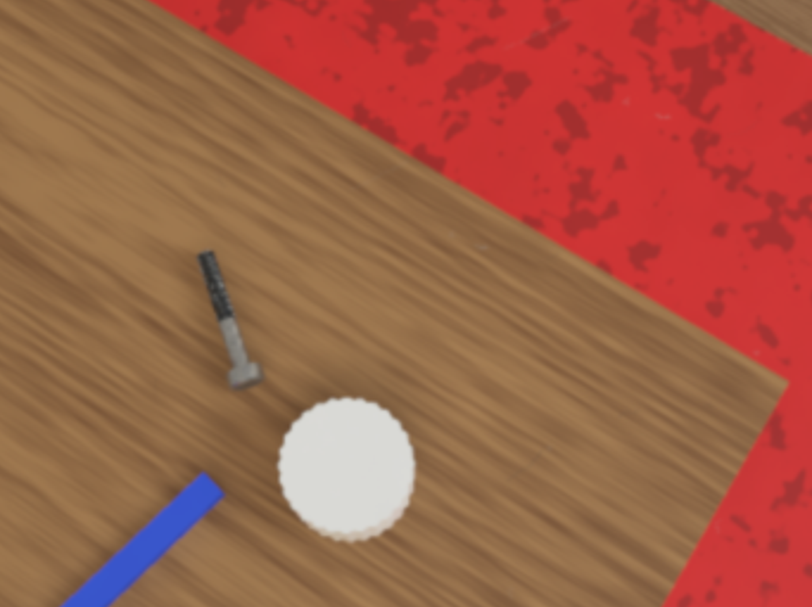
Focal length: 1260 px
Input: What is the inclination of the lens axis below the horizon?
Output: Around 74°.
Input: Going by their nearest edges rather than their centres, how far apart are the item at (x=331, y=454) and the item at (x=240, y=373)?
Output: Around 0.8 inches.
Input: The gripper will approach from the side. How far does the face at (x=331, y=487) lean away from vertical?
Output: Around 90°.
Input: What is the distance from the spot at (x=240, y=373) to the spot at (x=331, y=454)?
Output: Around 1.6 inches.
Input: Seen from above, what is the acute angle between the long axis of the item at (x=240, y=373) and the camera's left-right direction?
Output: Around 70°.
